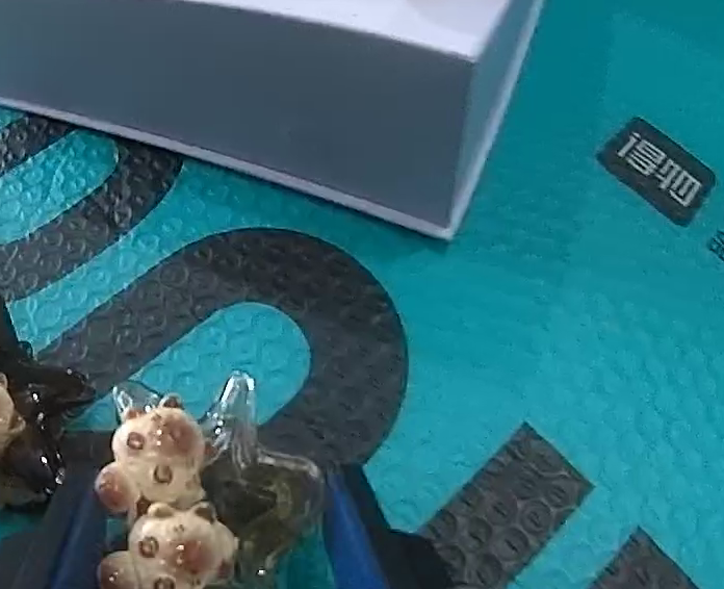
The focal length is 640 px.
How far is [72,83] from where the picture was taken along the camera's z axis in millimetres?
185

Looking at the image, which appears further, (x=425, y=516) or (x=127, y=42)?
(x=127, y=42)

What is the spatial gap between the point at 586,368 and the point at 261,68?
112 mm

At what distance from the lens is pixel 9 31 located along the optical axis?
0.172 meters

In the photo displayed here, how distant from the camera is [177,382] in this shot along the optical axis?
0.501 feet

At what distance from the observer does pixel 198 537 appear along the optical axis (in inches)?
4.06

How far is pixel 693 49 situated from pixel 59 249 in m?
0.265

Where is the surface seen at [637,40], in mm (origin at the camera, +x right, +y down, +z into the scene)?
(122, -105, 240)

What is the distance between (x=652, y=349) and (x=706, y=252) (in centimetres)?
4.4

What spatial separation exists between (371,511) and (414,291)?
7.6 centimetres

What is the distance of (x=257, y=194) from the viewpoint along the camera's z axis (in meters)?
0.184

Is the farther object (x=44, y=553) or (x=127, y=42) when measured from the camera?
(x=127, y=42)

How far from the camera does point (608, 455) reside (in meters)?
0.146

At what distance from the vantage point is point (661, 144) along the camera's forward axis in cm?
20.5

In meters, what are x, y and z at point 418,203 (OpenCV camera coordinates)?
(0.015, -0.024, 0.168)

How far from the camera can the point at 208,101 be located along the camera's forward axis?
6.65 inches

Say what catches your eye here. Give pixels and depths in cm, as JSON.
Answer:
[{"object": "teal bubble mailer", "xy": [687, 426], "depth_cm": 15.0}, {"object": "open grey box", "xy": [218, 61], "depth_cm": 15.5}]

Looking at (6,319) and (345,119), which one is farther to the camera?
(345,119)
